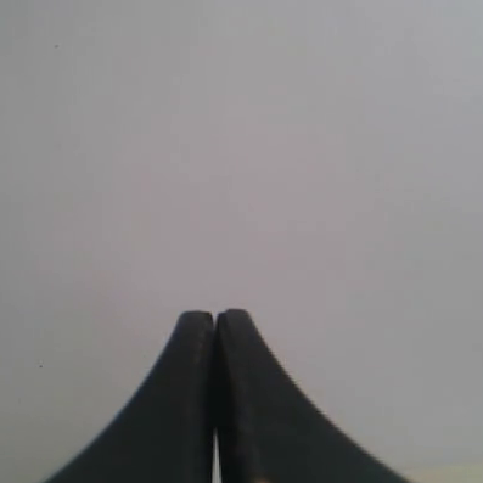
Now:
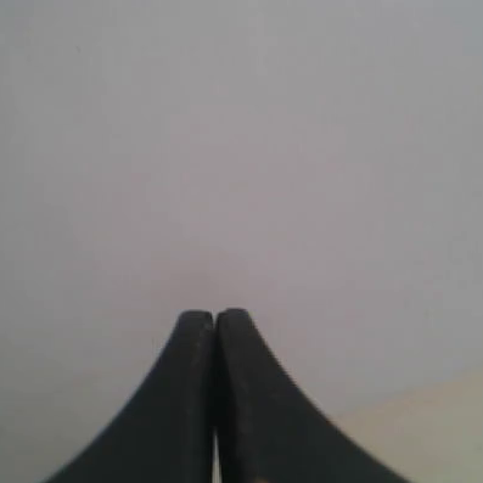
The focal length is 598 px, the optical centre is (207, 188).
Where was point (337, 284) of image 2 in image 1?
hidden
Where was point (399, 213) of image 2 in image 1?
[314, 304]
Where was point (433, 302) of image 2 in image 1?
[322, 397]
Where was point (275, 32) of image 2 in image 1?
[249, 102]
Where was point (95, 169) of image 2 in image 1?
[37, 177]
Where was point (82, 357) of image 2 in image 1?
out of view
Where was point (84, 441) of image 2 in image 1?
out of view
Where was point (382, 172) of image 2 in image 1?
[309, 261]
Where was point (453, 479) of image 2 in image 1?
out of view
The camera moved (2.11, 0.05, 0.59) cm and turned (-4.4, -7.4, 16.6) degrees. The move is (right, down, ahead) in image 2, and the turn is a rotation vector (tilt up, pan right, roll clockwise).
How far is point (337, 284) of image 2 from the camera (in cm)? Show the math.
In image 1: hidden, so can't triangulate
Estimated depth ≈ 67.6 cm
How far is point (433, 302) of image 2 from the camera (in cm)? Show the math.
In image 1: (322, 397)
Lens distortion: small
Without the rotation = (322, 397) rotated by (4.4, 7.4, -16.6) degrees = (450, 301)
Shift in x = 450 - 433 = 17 px
Pixels from centre = 450 - 207 = 243 px
Depth = (focal length * move right - pixels from centre * move ahead) / shift = (598 * 2.11 - 243 * 0.59) / 17 = (1261.78 - 143.37) / 17 = 1118.41 / 17 = 65.8 cm
